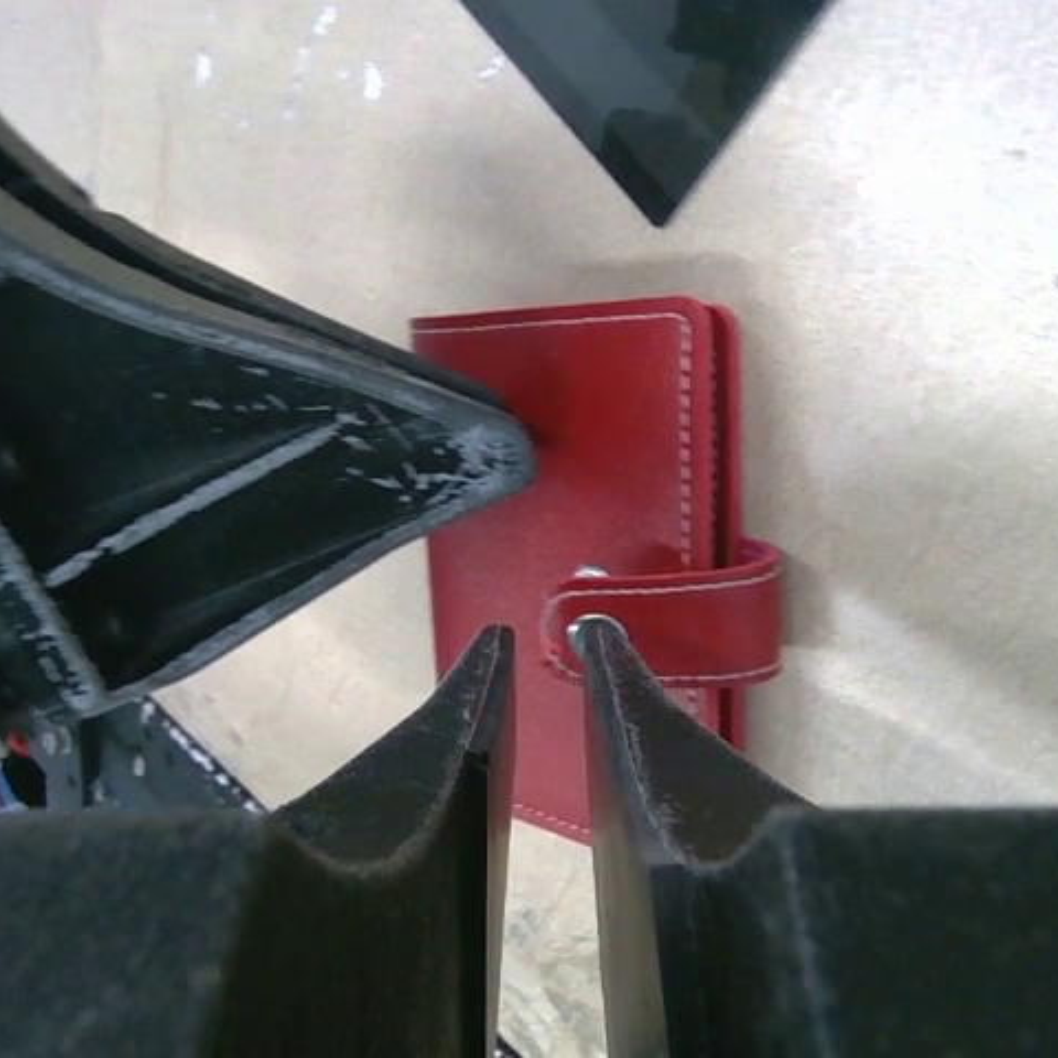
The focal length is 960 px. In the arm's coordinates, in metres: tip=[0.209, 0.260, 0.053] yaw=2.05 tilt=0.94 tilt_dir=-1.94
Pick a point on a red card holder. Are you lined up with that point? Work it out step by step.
Red card holder: at (613, 541)
Spot straight below the gripper: (625, 613)
Error right in the image ≈ -0.010 m
Error up in the image ≈ 0.010 m
Image right, in the arm's axes = (cos(yaw), sin(yaw)) = (cos(2.05), sin(2.05)) = (-0.461, 0.887)
Image up, in the arm's axes = (-sin(yaw), cos(yaw)) = (-0.887, -0.461)
Move = error right · image right + error up · image up = -0.010 · (-0.461, 0.887) + 0.010 · (-0.887, -0.461) = (-0.004, -0.013) m
New position = tip + move = (0.209, 0.260) + (-0.004, -0.013) = (0.205, 0.247) m
Distance to move = √((-0.004)² + (-0.013)²) = 0.014 m
Lined up (within 0.02 m)? 0.014 < 0.02, so yes
